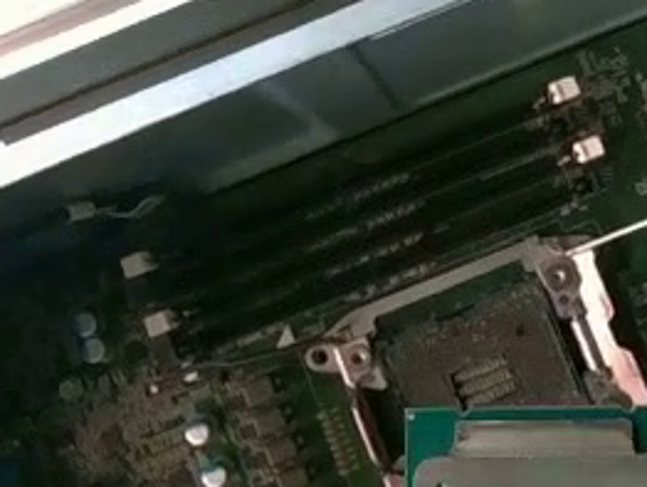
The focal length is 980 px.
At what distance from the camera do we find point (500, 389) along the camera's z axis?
1.043 ft

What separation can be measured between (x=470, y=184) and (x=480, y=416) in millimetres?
167

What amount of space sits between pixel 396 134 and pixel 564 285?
0.244 ft

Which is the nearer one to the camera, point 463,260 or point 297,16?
point 297,16

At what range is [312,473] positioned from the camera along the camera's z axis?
1.086 ft

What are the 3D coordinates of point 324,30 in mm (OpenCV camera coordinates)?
(0, -39, 181)

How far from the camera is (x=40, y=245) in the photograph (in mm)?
319

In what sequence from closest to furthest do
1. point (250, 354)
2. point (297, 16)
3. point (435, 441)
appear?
point (435, 441)
point (297, 16)
point (250, 354)

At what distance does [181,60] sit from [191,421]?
0.173m

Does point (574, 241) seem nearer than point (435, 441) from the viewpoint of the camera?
No

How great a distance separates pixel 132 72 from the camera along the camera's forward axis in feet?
0.615

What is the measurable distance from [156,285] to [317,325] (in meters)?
0.053

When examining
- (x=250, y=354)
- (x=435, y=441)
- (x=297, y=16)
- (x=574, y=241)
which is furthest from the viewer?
(x=250, y=354)

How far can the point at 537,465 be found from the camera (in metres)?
0.157

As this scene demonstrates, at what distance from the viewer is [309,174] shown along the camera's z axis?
1.090 feet

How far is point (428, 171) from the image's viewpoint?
324 mm

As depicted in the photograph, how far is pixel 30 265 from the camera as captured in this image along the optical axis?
0.335 metres

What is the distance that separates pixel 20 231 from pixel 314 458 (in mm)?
117

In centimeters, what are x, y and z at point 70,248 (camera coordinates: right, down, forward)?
(-8.1, 0.1, 34.0)

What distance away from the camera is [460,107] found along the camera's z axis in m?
0.322

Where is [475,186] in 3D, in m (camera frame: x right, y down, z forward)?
(0.050, -0.019, 0.321)

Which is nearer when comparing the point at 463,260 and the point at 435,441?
the point at 435,441

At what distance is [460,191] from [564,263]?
4.1 cm
